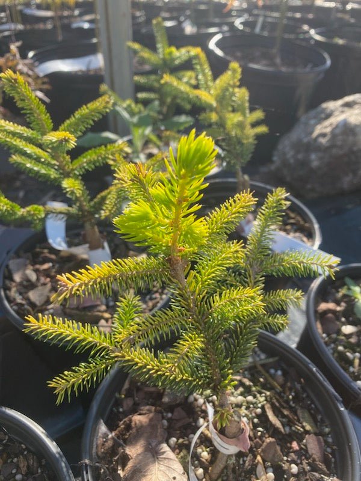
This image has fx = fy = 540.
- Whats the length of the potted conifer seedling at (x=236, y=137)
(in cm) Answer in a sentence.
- In the real world, the longest dimension of the potted conifer seedling at (x=236, y=137) is about 29.3cm.
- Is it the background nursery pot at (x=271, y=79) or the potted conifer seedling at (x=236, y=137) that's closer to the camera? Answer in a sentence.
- The background nursery pot at (x=271, y=79) and the potted conifer seedling at (x=236, y=137) differ in depth, and the closer of them is the potted conifer seedling.
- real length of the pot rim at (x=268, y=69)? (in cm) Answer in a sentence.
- Tip to tip, the pot rim at (x=268, y=69) measures about 26.0cm.
